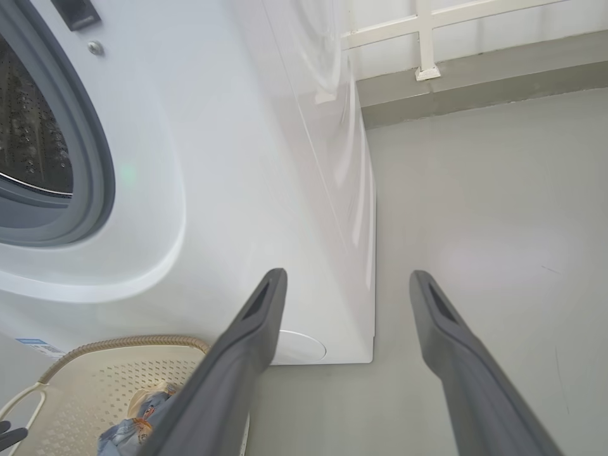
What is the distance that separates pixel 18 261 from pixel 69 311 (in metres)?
0.085

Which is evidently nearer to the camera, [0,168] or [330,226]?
[330,226]

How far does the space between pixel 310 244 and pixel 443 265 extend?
0.343m

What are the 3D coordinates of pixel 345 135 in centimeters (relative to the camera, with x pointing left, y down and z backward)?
(-5.3, -11.6, -39.1)

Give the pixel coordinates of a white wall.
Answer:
[567, 15]

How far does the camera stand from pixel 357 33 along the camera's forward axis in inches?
34.49

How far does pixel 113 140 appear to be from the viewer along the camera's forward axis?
0.245 metres

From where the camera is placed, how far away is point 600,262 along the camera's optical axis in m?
0.417

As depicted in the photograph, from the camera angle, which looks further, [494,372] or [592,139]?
[592,139]

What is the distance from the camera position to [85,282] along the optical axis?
39.6 cm

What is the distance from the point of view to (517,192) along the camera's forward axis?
573 mm

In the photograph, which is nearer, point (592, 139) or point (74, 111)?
point (74, 111)

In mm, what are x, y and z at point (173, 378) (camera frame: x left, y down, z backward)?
(194, 225, -487)

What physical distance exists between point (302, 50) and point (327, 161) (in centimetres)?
9.3

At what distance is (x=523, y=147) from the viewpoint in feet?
2.172

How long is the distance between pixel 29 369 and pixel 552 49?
152.9cm

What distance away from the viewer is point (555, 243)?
0.465 metres

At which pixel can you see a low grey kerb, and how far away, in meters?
(534, 70), 0.762 meters

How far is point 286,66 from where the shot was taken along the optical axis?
21.7cm
